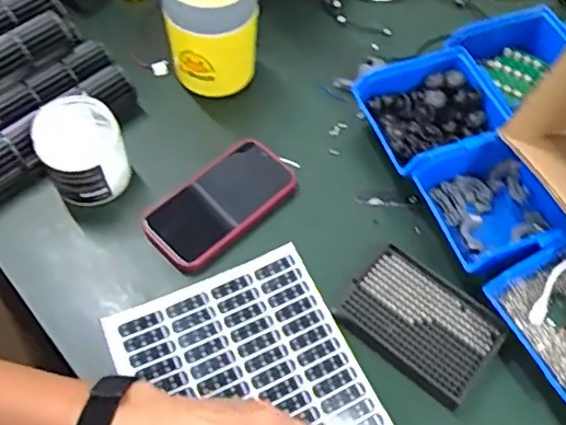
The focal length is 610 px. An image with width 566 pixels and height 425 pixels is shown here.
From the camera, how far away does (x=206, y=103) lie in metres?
0.701

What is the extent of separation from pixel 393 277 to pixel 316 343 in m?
0.095

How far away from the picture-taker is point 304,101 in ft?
2.277

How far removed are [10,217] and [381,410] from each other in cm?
39.9

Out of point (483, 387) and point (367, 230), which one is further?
point (367, 230)

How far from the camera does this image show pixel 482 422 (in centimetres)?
51.3

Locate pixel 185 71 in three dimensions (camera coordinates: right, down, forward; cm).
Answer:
(-10.5, -15.2, 66.6)

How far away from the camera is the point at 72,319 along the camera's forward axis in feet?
1.855

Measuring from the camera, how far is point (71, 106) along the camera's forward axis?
589 mm

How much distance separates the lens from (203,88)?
683mm

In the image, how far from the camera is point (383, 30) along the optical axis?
756 millimetres

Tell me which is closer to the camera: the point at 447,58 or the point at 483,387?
the point at 483,387

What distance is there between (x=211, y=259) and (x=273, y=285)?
0.208 ft

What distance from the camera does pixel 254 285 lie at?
0.573 m

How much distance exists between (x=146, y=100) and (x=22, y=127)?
0.141m

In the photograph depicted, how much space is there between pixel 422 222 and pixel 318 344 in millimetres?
170

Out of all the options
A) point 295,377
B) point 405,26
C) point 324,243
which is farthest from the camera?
point 405,26

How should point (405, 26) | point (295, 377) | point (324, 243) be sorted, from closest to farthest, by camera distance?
1. point (295, 377)
2. point (324, 243)
3. point (405, 26)

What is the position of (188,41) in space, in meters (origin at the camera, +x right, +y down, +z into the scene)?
(-0.095, -0.173, 0.621)

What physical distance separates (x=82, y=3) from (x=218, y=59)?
0.224 m

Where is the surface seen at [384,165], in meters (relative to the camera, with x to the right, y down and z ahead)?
(0.109, -0.050, 0.649)

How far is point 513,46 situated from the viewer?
71.2cm

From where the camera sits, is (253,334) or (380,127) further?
(380,127)
